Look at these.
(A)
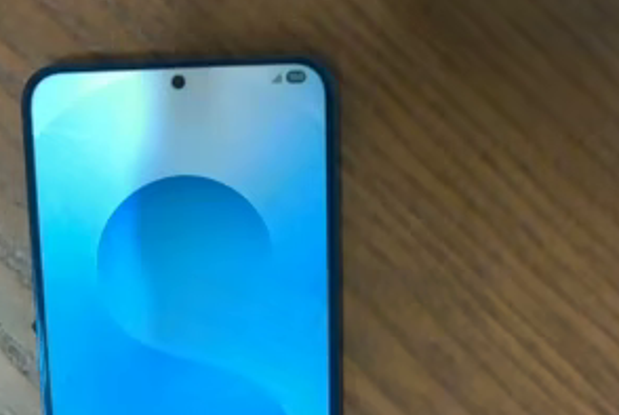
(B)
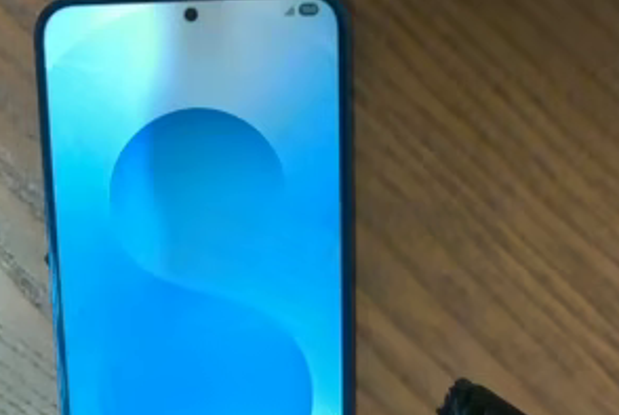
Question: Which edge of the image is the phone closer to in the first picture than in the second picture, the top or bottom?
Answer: bottom

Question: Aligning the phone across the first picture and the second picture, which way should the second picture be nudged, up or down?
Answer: down

